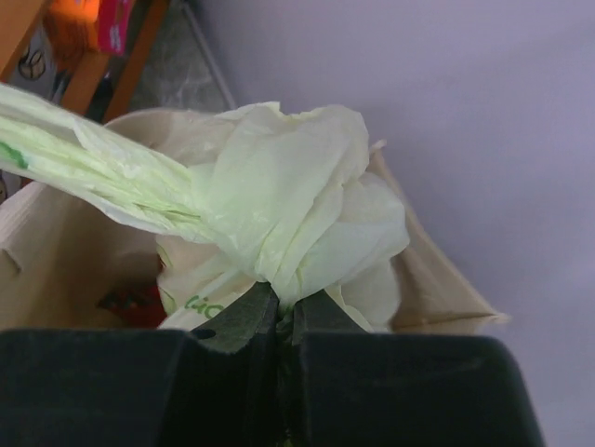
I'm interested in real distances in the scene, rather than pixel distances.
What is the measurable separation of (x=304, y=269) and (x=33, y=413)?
3.16 inches

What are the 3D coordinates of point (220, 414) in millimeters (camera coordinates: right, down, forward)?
(-11, 26, 48)

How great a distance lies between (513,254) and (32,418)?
1.070ft

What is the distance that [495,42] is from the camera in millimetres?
251

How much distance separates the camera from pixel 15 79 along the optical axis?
26.5 cm

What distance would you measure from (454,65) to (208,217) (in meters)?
0.25

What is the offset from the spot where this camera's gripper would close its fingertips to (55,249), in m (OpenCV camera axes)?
(-0.144, -0.002, 0.067)

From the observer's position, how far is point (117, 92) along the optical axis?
0.48 m

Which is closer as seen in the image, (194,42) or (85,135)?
(85,135)

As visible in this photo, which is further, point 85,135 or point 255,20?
point 255,20

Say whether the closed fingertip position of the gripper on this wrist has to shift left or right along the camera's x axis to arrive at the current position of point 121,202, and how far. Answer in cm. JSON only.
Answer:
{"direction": "left", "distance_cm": 5.8}

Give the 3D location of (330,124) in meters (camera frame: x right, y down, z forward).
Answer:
(0.009, -0.034, 0.128)

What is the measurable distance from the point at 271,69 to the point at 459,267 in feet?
1.11

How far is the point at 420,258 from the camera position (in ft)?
0.92

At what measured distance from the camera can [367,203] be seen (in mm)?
129

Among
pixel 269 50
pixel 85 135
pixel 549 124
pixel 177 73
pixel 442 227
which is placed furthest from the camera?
pixel 177 73

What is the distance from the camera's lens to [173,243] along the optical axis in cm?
15.2

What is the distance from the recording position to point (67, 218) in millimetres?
217

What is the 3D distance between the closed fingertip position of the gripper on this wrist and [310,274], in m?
0.04

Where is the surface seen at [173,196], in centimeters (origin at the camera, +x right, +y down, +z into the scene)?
(-4.5, -0.9, 12.5)

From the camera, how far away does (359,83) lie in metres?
0.37

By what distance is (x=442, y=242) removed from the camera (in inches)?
13.71

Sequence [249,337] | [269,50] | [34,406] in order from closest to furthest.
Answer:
[34,406] → [249,337] → [269,50]

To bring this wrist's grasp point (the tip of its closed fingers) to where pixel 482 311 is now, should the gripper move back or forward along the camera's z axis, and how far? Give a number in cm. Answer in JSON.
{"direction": "forward", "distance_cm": 9.2}

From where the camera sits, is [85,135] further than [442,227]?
No

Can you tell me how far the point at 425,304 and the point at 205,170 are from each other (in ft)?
0.70

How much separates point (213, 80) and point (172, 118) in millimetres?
394
